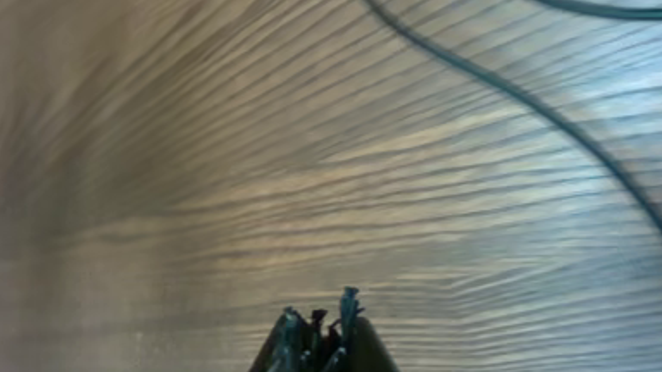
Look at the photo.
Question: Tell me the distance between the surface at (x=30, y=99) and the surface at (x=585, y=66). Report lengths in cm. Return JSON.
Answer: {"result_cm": 44}

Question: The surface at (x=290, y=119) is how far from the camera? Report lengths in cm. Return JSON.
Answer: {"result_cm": 32}

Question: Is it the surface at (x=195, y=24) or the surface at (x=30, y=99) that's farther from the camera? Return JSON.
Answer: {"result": "surface at (x=30, y=99)"}

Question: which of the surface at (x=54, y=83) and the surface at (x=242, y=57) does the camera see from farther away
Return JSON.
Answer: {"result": "surface at (x=54, y=83)"}

